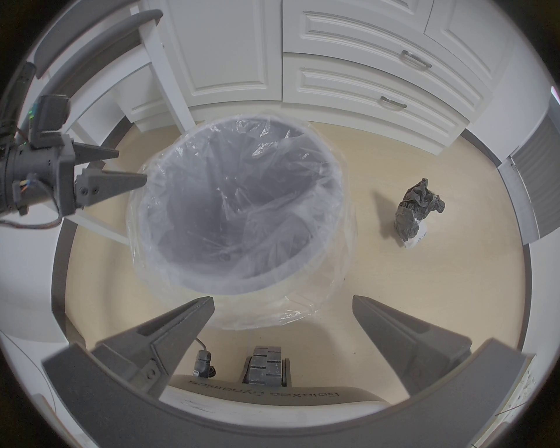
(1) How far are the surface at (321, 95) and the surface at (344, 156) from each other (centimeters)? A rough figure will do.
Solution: 23
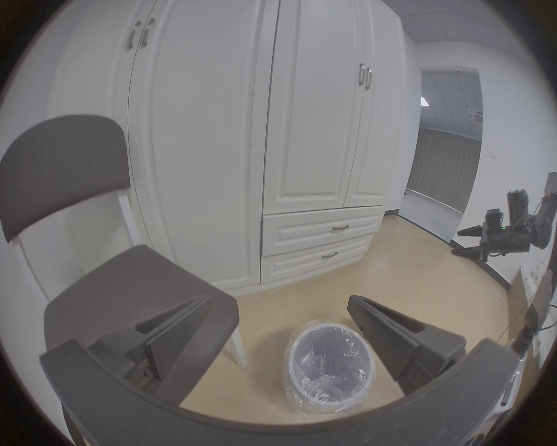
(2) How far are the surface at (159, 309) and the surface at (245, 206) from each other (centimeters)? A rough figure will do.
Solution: 38
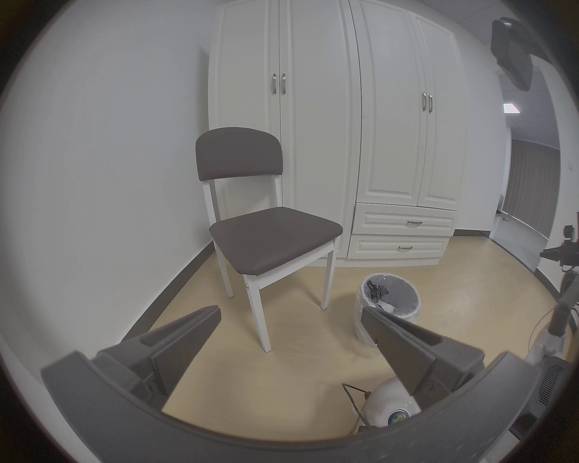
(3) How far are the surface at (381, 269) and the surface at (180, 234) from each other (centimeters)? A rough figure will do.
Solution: 131
